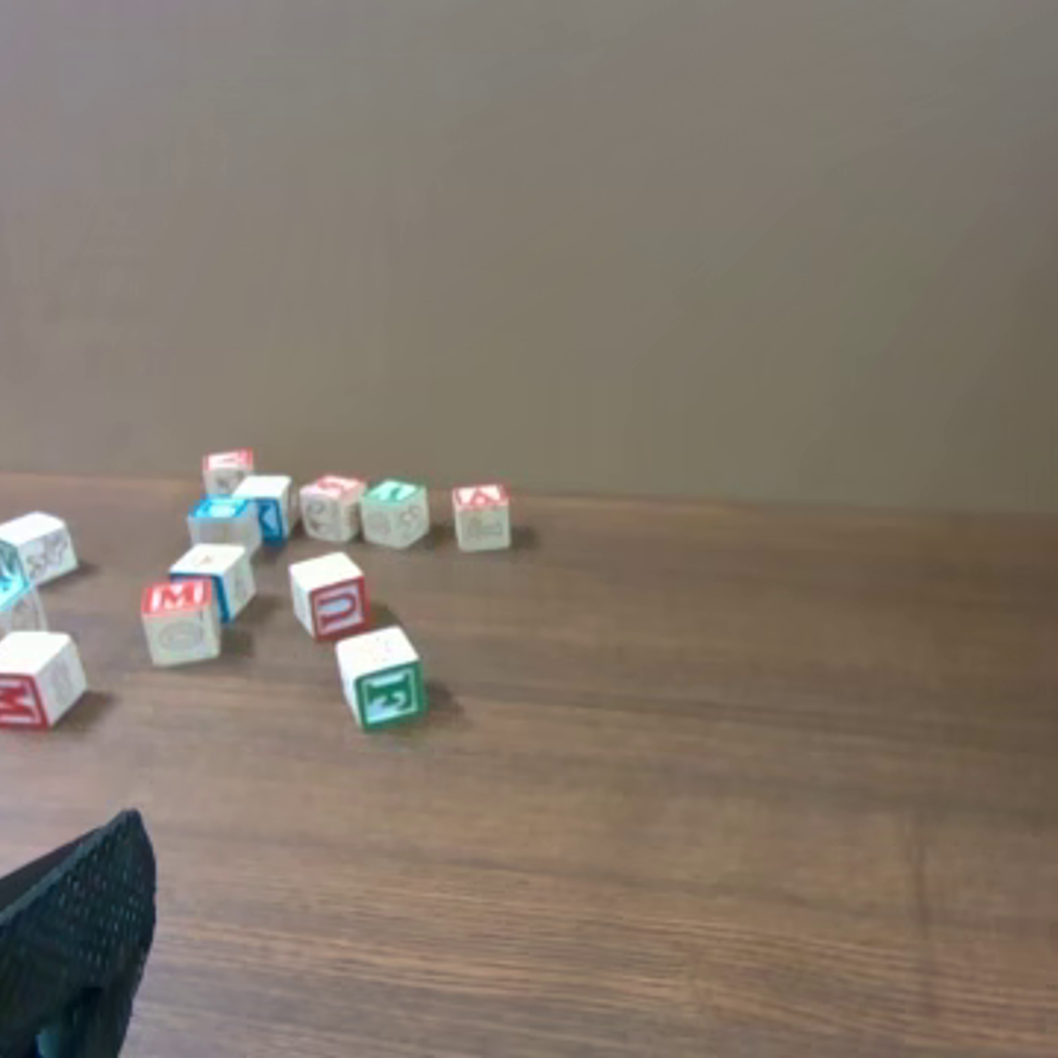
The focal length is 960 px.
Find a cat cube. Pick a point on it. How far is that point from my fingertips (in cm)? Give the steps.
Where the fingertips would meet: at (611, 876), depth: about 9.5 cm
Cat cube: at (24, 677), depth: about 40.5 cm
Ahead = object depth - fingertip depth = 40.5 - 9.5 = 31.0 cm
Right of the fingertips: about -25.2 cm
Down from the fingertips: about 3.0 cm
Straight-line distance = sqrt(ahead^2 + right^2 + down^2) = sqrt(31.0^2 + (-25.2)^2 + 3.0^2) = 40.1 cm
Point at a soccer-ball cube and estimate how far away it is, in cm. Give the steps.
Position in the image: (183, 601)
Edges: (175, 579), (188, 661)
Size in the image = sqrt((188 - 175)^2 + (661 - 579)^2) = 83 px
Actual size: about 4.0 cm
Depth = focal length * actual size / size in the image = 960 * 4.0 / 83 = 46.3 cm
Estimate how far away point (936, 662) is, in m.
0.463
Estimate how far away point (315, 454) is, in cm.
65.6
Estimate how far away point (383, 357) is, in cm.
61.9
